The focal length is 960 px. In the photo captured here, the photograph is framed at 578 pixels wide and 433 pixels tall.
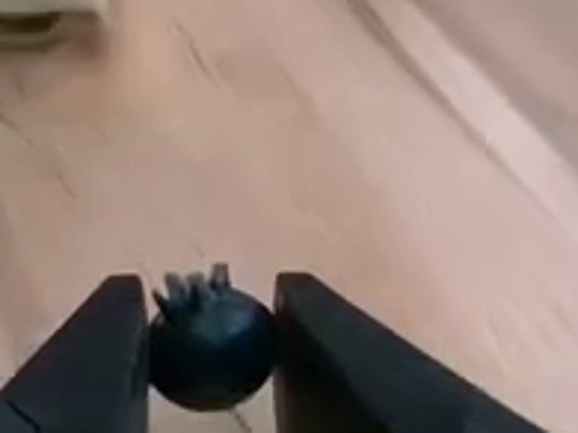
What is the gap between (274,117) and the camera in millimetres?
161

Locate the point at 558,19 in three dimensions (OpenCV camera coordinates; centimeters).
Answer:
(5.0, -3.8, 19.2)

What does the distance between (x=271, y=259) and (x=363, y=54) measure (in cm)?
5.2

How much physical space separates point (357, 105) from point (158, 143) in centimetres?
3.5

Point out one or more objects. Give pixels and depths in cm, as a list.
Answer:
- tiny dark round berry (206, 345): 9.9 cm
- light wooden tabletop (407, 63): 17.6 cm

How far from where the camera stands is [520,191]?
0.523ft

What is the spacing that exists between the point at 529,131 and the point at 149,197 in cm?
6.6

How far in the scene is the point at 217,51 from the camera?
0.558ft

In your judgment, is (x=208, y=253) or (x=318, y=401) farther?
(x=208, y=253)

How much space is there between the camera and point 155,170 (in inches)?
5.88

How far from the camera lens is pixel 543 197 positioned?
0.159 meters

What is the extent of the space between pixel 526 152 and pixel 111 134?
6.8cm

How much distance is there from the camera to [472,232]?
0.152 meters

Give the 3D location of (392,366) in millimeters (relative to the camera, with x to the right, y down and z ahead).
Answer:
(8, 12, 85)

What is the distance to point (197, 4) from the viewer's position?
0.178 m

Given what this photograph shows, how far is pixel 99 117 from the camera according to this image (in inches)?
6.09
